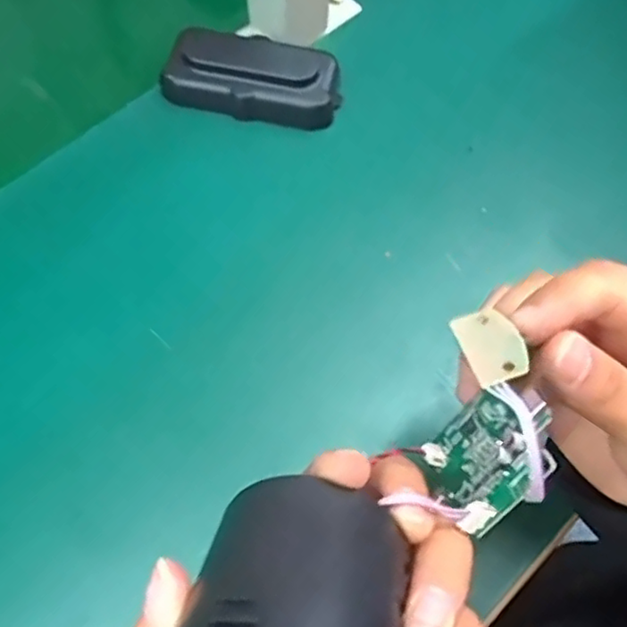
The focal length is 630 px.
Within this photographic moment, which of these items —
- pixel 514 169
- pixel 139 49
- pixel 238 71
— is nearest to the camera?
pixel 238 71

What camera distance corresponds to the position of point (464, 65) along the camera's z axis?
0.560 m

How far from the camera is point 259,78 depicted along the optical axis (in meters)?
0.380

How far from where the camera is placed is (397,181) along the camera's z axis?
60.1 centimetres

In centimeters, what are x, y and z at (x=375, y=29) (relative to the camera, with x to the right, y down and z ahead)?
(5.3, -24.5, 54.4)

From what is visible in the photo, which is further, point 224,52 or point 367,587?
point 224,52

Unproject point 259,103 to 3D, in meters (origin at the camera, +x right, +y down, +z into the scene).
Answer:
(-0.033, -0.127, 0.382)

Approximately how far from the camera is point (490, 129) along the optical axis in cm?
58.3

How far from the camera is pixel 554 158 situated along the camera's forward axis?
0.577 metres

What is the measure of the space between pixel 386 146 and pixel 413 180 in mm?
41

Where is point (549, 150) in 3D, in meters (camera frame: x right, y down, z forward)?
(0.215, -0.149, 0.576)

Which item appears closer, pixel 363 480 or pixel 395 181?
pixel 363 480

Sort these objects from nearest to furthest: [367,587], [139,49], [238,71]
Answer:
1. [367,587]
2. [238,71]
3. [139,49]

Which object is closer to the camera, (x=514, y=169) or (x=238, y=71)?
(x=238, y=71)

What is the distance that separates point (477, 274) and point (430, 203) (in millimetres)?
81

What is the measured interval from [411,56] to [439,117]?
60 mm

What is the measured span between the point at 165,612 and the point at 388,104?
50.9 cm

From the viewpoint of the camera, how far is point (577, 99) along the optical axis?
540 millimetres

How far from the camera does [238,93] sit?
382 millimetres

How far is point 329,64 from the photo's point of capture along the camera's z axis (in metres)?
0.386

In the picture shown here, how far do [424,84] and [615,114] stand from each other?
0.163 metres

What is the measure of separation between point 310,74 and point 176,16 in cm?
19.7

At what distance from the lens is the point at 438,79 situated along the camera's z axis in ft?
1.866
